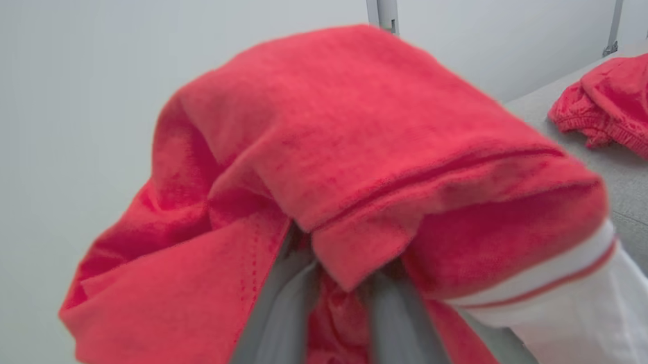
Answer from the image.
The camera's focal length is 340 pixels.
Of the two, the point at <491, 6> and the point at <638, 257>, which one is farther back? Answer in JSON. -> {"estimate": "point at <491, 6>"}
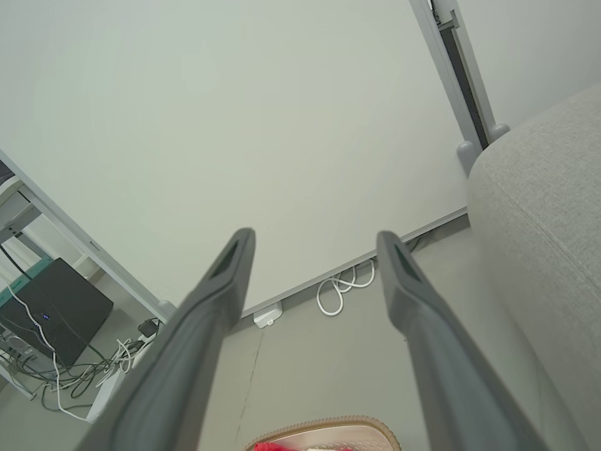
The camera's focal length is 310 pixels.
Of the two, the point at <153, 117> and the point at <232, 210>, which one is farther back? Answer in JSON. -> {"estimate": "point at <232, 210>"}
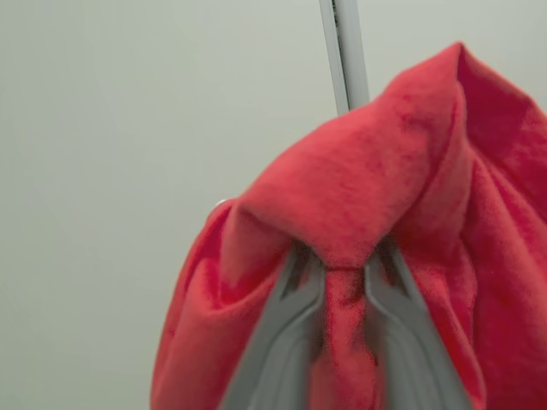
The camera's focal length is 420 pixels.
Of the two, the point at <294, 84> and the point at <39, 287>, which one is farther back? Answer in JSON. -> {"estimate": "point at <294, 84>"}
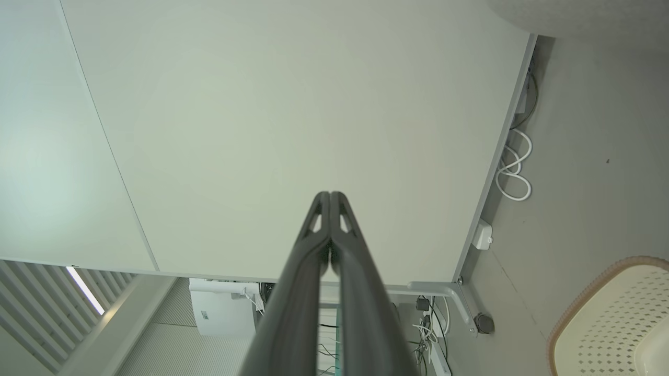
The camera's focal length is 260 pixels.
Of the two, the point at <589, 209> and the point at <59, 83>, which one is farther back? Answer in JSON. -> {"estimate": "point at <59, 83>"}
